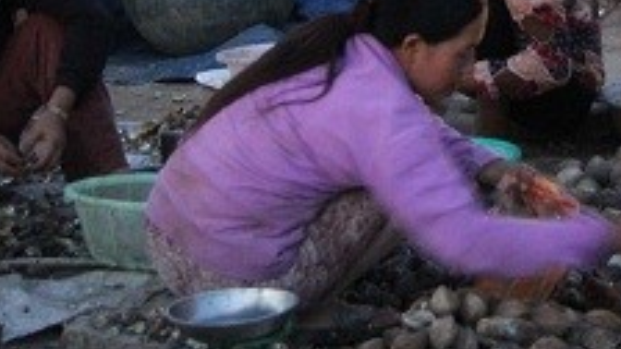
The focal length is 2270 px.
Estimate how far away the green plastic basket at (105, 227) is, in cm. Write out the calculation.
Opposite edges: (122, 172), (122, 268)
True size ≈ 21.7 cm
Size in the image = 268 - 172 = 96 px
Depth = focal length * true size / size in the image = 2270 * 21.7 / 96 = 513.1 cm
